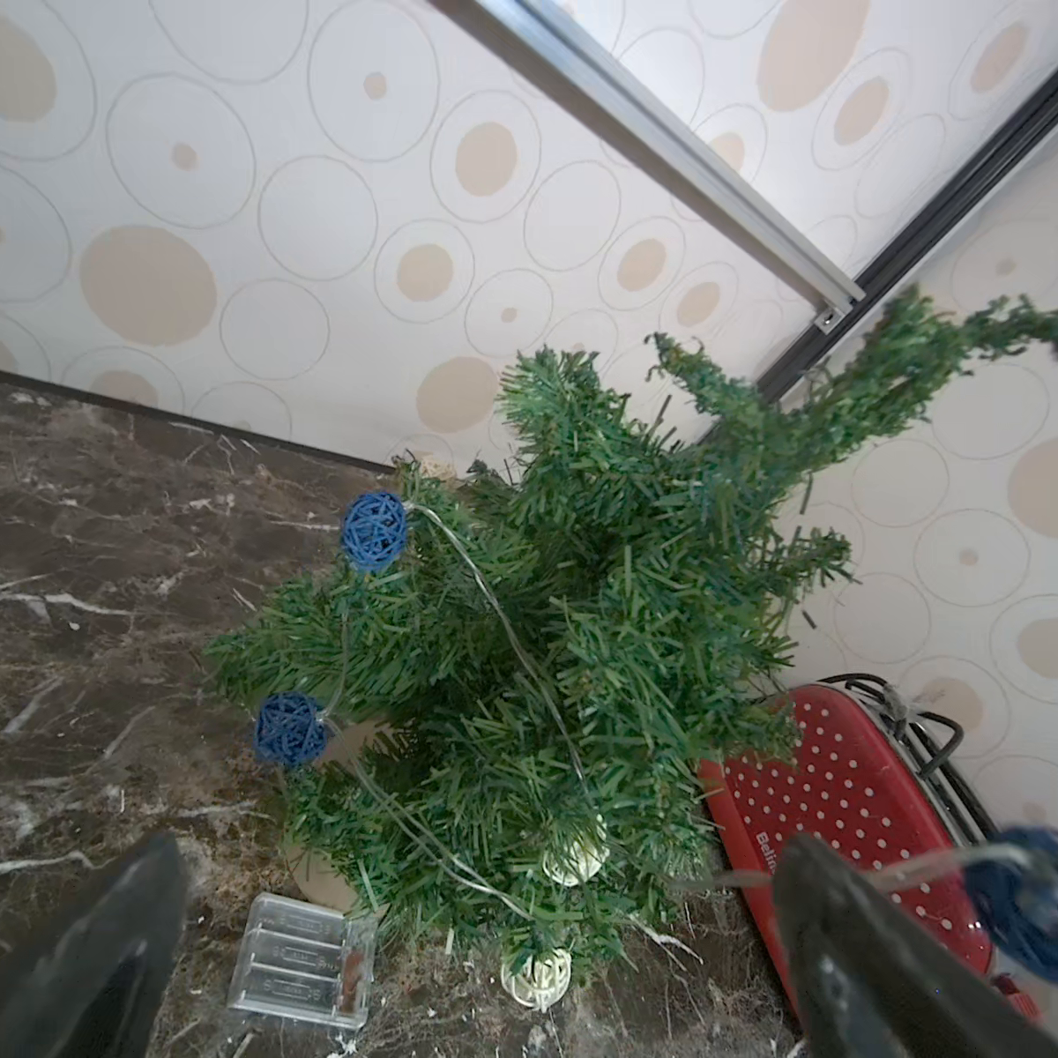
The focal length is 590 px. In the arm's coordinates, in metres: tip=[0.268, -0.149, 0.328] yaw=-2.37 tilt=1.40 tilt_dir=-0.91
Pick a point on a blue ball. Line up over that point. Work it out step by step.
Blue ball: at (376, 526)
Spot straight below the gripper: below the picture
Error right in the picture ~ -0.013 m
Error up in the picture ~ 0.127 m
Picture right, in the arm's axes = (cos(yaw), sin(yaw)) = (cos(-2.37), sin(-2.37)) = (-0.717, -0.697)
Picture up, in the arm's axes = (-sin(yaw), cos(yaw)) = (0.697, -0.717)
Move = error right * picture right + error up * picture up = -0.013 * (-0.717, -0.697) + 0.127 * (0.697, -0.717) = (0.098, -0.082) m
Goal = tip + move = (0.268, -0.149) + (0.098, -0.082) = (0.366, -0.231) m
Distance to move = sqrt(0.098**2 + (-0.082)**2) = 0.128 m
Lined up to begin with (within 0.02 m)? 0.128 >= 0.02, so no
